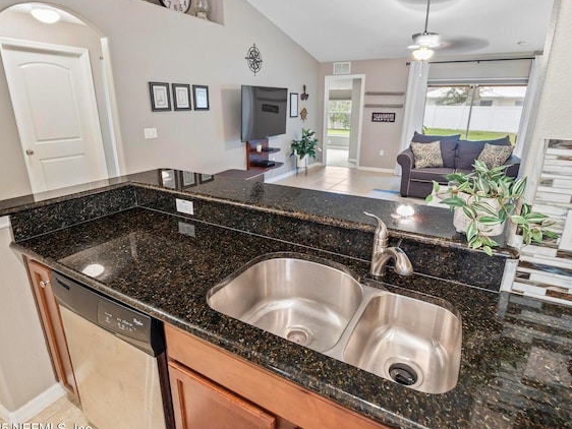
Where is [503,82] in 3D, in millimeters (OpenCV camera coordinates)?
(3991, -2422, 5573)

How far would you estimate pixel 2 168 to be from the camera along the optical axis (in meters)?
2.29

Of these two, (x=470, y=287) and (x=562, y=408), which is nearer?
(x=562, y=408)

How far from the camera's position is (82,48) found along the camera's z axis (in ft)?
11.1

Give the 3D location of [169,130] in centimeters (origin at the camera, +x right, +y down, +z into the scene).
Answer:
(-136, -98, 364)

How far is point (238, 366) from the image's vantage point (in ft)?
2.71

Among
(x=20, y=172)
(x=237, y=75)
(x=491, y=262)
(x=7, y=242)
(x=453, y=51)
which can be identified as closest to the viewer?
(x=491, y=262)

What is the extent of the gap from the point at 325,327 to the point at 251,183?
92 cm

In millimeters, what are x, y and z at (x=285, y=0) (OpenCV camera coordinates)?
(-6, -2959, 4220)

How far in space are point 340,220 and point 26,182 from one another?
2.55 m

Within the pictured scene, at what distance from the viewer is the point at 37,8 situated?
2868 millimetres

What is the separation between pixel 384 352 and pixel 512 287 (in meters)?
0.45

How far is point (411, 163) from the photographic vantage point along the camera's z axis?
5.01m

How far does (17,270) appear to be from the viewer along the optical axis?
1.42m

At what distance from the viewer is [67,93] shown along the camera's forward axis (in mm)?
3395

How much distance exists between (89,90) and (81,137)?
54 cm

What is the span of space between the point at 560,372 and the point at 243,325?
0.74m

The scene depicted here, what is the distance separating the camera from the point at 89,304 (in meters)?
1.11

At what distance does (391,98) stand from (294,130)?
7.14 ft

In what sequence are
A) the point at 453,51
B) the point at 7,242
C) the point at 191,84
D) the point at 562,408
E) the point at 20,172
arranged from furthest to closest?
the point at 453,51 → the point at 191,84 → the point at 20,172 → the point at 7,242 → the point at 562,408

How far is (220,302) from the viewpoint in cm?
105

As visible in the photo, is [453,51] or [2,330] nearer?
[2,330]

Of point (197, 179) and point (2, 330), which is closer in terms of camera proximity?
point (2, 330)
